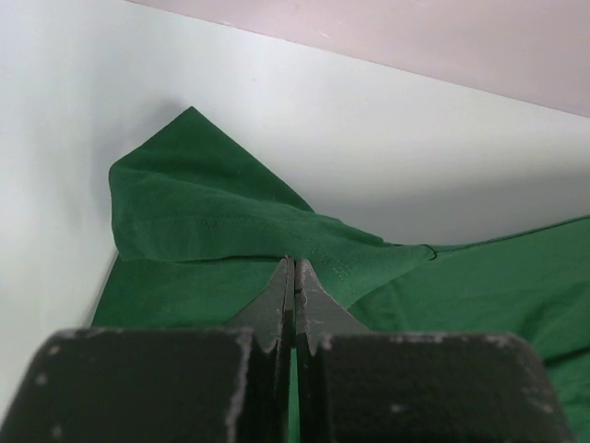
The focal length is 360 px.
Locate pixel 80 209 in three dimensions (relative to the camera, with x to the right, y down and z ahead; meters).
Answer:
(-0.150, -0.011, 0.246)

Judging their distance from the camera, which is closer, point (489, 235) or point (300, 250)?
point (300, 250)

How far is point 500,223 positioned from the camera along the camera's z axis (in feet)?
1.254

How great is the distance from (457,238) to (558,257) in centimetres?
14.0

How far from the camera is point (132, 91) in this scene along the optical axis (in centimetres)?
25.6

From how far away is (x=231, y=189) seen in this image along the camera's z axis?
0.883 feet

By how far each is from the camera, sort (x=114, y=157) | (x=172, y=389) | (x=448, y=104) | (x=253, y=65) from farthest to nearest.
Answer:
1. (x=448, y=104)
2. (x=253, y=65)
3. (x=114, y=157)
4. (x=172, y=389)

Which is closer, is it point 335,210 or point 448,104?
point 335,210

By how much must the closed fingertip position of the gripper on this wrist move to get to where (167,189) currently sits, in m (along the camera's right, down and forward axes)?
(-0.080, -0.039, 0.076)

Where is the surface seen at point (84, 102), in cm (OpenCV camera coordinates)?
(-14.7, -8.4, 24.6)

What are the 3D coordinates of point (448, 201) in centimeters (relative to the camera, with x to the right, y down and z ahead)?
(15.0, -2.3, 35.8)

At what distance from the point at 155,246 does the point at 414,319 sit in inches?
9.60

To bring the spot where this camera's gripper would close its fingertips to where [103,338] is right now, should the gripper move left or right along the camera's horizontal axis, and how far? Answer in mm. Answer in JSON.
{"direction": "left", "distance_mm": 17}

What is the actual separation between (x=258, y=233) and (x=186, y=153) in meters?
0.107

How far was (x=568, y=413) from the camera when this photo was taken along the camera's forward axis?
15.97 inches

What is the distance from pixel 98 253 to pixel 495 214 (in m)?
0.374

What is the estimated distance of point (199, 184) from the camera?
25.9 cm

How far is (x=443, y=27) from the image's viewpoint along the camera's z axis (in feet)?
0.858

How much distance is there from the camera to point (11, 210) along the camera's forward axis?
0.233 m

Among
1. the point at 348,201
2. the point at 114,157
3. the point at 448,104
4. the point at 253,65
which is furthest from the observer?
the point at 448,104

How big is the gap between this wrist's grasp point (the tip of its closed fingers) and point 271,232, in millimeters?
43

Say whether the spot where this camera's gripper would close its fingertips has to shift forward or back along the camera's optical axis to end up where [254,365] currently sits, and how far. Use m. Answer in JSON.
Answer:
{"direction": "back", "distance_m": 0.107}

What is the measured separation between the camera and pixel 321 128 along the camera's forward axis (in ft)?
1.015

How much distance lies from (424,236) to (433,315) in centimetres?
7.6

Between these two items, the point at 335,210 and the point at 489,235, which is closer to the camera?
the point at 335,210

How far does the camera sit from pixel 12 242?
0.233 m
